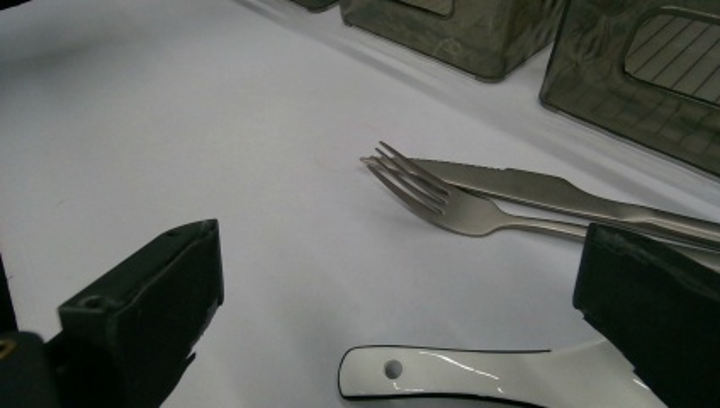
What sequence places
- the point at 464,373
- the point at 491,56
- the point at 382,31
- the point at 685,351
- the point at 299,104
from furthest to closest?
the point at 382,31 → the point at 299,104 → the point at 491,56 → the point at 464,373 → the point at 685,351

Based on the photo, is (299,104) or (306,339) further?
(299,104)

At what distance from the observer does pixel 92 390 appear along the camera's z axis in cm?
5.6

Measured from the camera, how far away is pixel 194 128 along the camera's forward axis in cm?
23.3

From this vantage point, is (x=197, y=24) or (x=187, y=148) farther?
(x=197, y=24)

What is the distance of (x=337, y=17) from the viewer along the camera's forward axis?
30.8 cm

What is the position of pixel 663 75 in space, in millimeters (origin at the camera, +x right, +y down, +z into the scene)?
(173, -73, 209)

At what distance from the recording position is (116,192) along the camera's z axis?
20.4 centimetres

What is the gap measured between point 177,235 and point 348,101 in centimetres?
17.1

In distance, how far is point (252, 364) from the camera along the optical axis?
13.4cm

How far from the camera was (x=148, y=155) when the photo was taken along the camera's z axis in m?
0.221

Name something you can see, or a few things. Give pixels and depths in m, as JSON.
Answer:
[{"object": "steel knife", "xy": [525, 187], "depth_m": 0.168}, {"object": "white spoon", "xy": [474, 376], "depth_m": 0.121}]

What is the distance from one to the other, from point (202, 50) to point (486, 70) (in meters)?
0.224

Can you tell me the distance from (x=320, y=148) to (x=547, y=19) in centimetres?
15.9

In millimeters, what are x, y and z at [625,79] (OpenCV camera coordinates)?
(121, -57, 166)

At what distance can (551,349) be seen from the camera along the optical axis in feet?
0.410

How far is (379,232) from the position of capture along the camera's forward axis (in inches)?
6.49

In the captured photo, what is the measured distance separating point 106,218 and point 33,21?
13.90 inches
